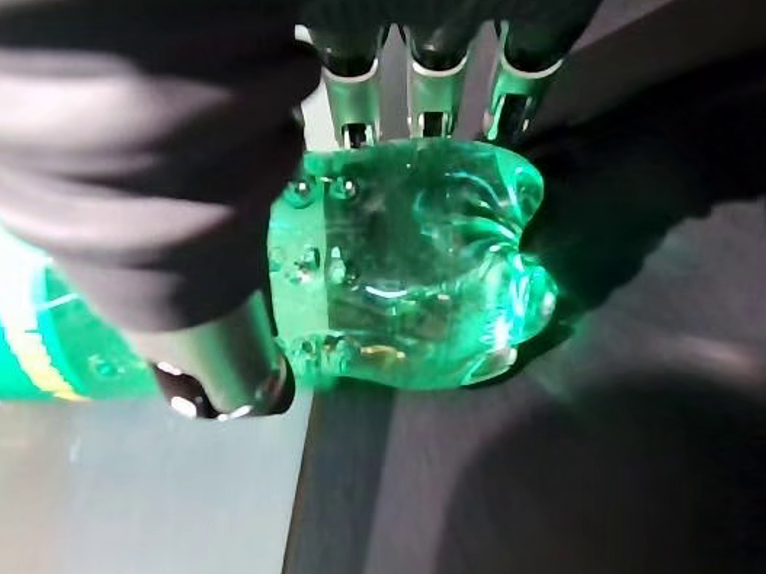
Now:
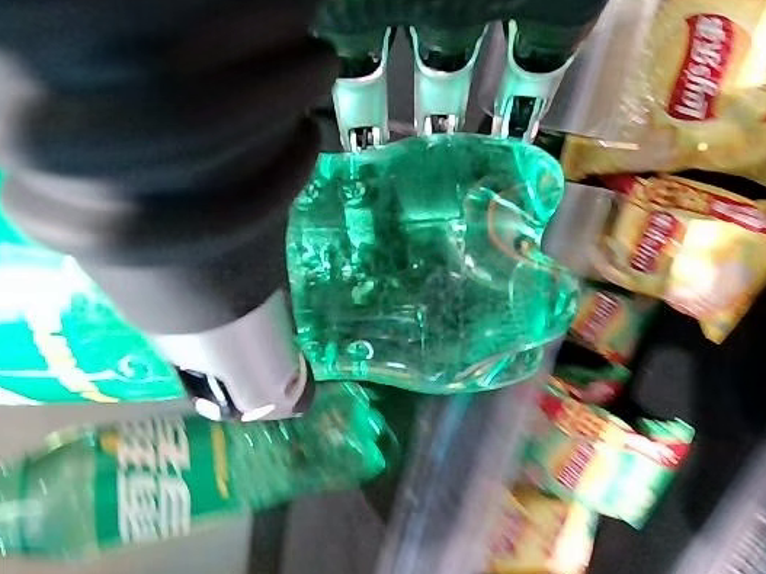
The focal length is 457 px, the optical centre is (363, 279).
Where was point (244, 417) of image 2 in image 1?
on the gripper
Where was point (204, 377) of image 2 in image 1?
on the gripper
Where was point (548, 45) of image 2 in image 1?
on the gripper
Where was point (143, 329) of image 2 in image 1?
on the gripper
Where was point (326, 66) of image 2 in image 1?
on the gripper
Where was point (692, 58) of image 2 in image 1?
out of view
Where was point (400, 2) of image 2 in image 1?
on the gripper
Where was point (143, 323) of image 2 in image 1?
on the gripper
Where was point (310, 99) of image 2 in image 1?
on the gripper
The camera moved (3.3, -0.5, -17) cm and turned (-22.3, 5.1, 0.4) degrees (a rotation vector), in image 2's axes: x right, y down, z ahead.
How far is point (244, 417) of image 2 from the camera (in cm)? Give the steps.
Same point in image 1: it moves with the camera, so can't triangulate
Depth ≈ 9.9 cm
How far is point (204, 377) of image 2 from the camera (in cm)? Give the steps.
Same point in image 1: it moves with the camera, so can't triangulate
Depth ≈ 8.7 cm
